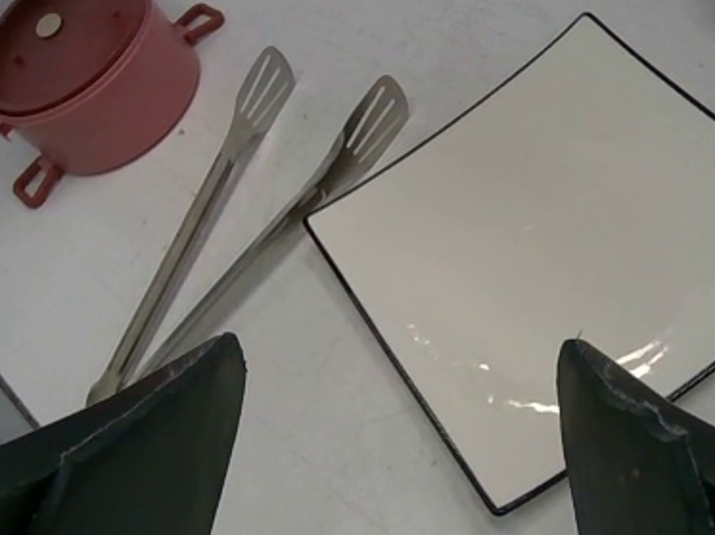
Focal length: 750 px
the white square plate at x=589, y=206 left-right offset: right: 9 centimetres
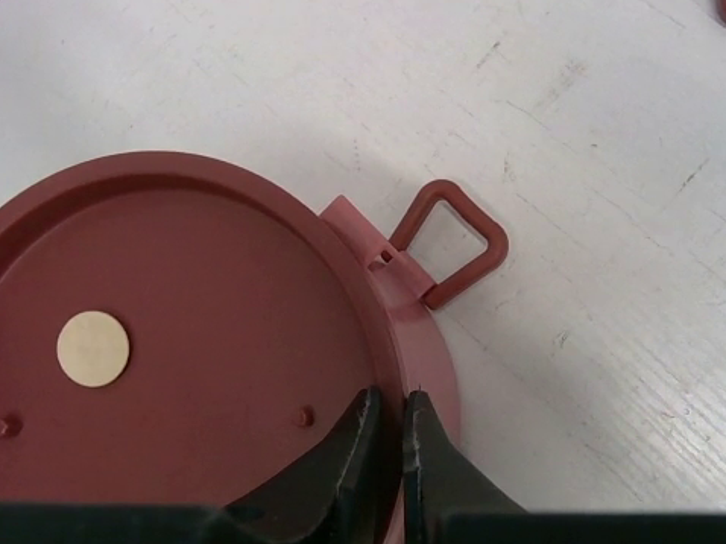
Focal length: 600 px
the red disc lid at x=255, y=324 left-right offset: left: 4 centimetres
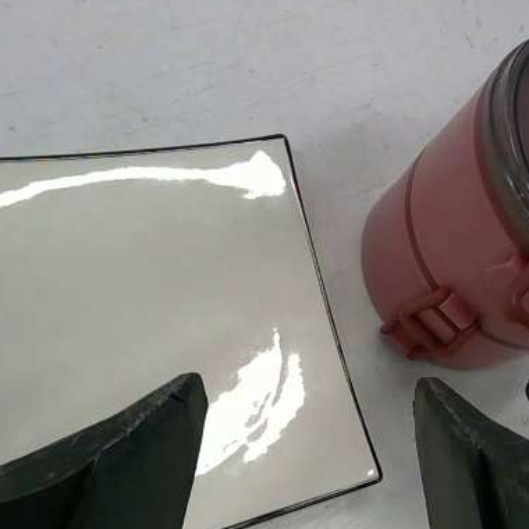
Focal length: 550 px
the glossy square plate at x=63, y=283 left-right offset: left: 14 centimetres
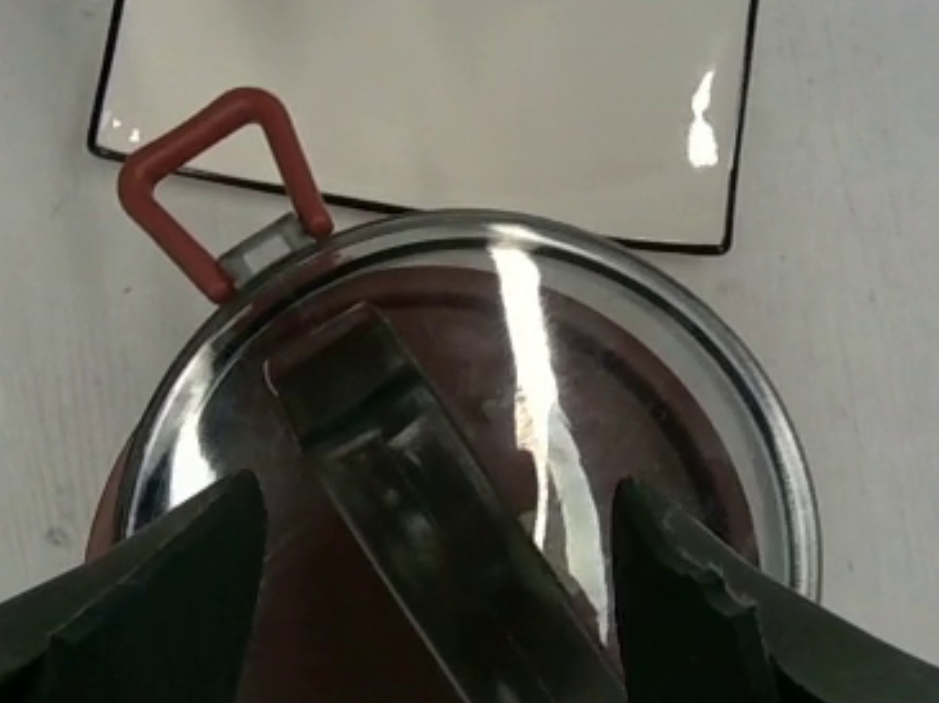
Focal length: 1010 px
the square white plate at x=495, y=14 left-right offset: right: 1 centimetre
